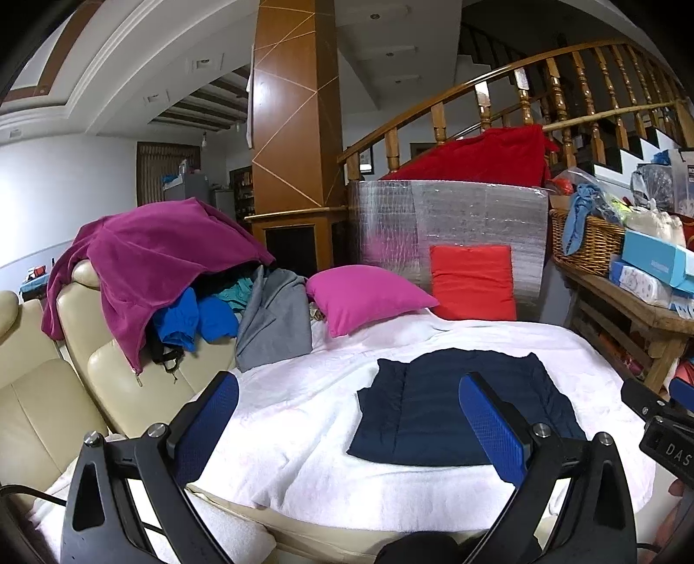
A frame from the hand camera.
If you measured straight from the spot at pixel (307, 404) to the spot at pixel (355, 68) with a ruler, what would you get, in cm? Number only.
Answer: 366.8
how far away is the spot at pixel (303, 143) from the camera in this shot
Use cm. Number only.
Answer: 104.8
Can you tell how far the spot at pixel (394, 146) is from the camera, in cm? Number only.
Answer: 117.9
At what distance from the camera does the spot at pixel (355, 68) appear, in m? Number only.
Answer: 2.443
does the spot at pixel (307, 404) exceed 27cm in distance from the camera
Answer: yep
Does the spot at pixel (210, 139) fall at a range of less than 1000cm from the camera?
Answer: yep
